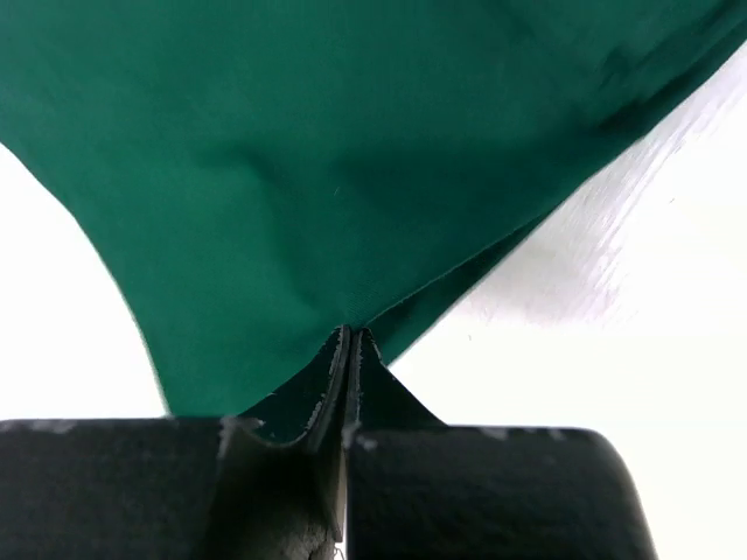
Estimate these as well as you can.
**Question:** Going 20 cm along the direction the fingers point: short of the cloth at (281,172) still?
**Answer:** No.

**Question:** Tell me whether the cloth sits left of the fingers.
**Answer:** Yes.

